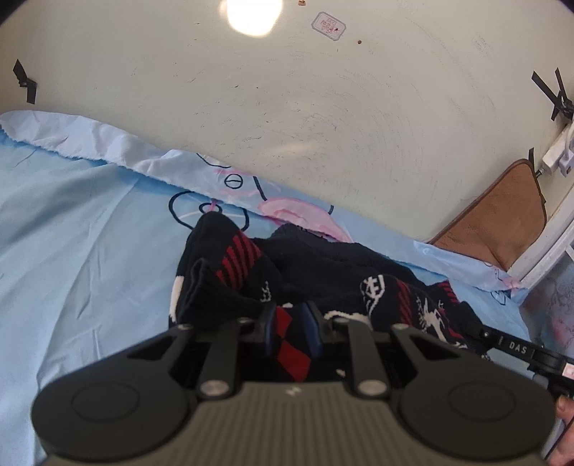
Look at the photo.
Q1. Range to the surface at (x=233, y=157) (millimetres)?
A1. 305 mm

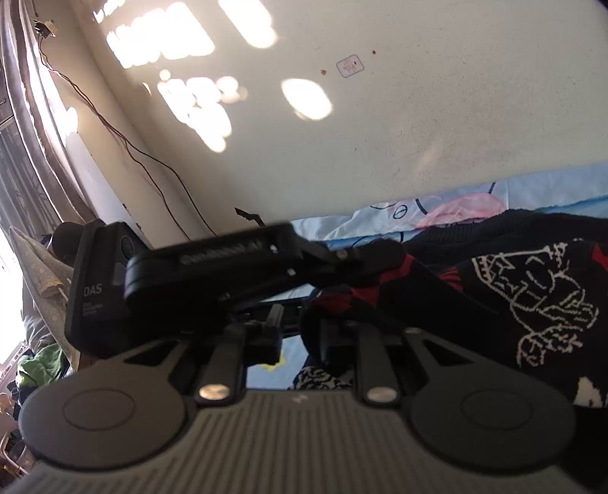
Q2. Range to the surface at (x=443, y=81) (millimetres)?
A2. 227 mm

